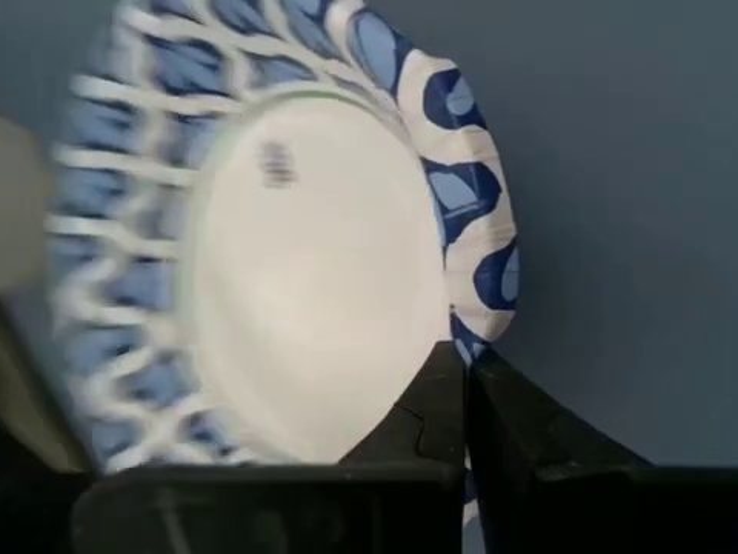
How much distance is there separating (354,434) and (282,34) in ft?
0.389

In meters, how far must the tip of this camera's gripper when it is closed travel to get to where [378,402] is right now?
0.050

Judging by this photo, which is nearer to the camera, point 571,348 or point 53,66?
point 571,348

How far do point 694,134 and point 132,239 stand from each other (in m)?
0.177

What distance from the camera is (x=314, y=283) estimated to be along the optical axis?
164 millimetres

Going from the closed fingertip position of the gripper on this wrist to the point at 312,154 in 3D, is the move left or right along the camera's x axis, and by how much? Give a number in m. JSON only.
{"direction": "left", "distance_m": 0.038}

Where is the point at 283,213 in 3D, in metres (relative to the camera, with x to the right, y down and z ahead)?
(-0.028, -0.021, 0.167)

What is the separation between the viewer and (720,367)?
0.120 m

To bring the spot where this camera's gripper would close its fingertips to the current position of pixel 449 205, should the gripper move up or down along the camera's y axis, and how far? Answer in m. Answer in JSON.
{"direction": "up", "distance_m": 0.033}

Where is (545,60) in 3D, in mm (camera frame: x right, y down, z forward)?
(50, -61, 136)

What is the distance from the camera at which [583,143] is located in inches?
5.22

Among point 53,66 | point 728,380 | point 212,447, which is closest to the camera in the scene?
point 728,380

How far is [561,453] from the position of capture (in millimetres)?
59

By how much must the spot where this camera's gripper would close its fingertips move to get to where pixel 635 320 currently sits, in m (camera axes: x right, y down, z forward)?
(0.053, -0.007, 0.023)

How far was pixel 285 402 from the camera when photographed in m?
0.171

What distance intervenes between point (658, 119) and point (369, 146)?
0.256 ft

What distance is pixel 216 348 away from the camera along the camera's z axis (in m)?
0.182

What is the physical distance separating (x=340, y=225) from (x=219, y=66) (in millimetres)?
61

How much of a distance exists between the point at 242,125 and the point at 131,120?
37 millimetres

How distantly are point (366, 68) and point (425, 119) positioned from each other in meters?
0.023

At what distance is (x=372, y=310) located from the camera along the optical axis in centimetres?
15.2

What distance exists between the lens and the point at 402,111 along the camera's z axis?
0.106m

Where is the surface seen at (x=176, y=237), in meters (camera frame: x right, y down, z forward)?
(-0.068, -0.014, 0.185)

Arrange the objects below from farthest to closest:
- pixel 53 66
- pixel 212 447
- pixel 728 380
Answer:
1. pixel 53 66
2. pixel 212 447
3. pixel 728 380

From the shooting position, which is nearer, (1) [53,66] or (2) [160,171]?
(2) [160,171]

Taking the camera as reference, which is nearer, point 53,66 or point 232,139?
point 232,139

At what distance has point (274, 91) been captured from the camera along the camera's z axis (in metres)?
0.157
